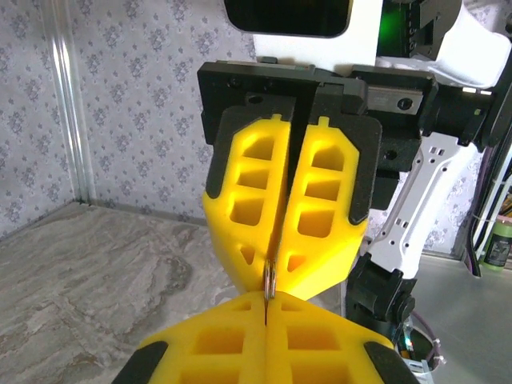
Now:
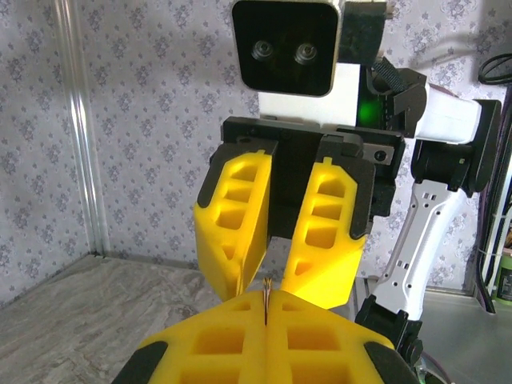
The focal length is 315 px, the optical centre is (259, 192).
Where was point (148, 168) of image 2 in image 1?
[137, 113]
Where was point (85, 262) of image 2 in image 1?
[69, 209]
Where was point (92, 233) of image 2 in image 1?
[77, 179]
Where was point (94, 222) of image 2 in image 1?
[79, 168]
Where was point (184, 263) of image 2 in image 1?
[173, 215]
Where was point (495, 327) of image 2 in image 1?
[480, 290]
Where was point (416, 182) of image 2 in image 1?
[423, 135]
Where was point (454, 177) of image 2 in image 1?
[467, 130]
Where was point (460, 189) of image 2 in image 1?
[471, 143]
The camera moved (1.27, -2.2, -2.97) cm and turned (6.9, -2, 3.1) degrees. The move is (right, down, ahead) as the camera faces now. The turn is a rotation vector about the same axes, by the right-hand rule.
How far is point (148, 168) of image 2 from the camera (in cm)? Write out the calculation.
In image 1: (137, 113)
Lens distortion: small
Corrected for the turn = (137, 113) rotated by (-6.9, 2, -3.1) degrees = (149, 159)
Parallax in y = 159 - 168 = -9 px, too small to triangulate
Depth by eye: about 85.4 cm
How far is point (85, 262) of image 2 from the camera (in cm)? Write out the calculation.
In image 1: (69, 209)
Lens distortion: small
Corrected for the turn = (69, 209) rotated by (-6.9, 2, -3.1) degrees = (83, 257)
Parallax in y = 257 - 262 = -5 px, too small to triangulate
Depth by eye: about 84.8 cm
